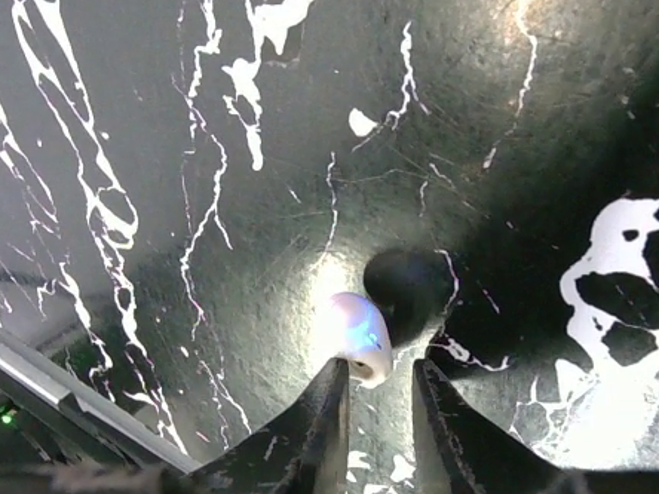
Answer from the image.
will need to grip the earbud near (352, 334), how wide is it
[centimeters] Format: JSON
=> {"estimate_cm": 1.4}
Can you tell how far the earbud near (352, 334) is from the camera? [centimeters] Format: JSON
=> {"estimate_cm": 14.2}
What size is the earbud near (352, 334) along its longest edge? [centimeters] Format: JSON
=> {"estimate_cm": 2.3}
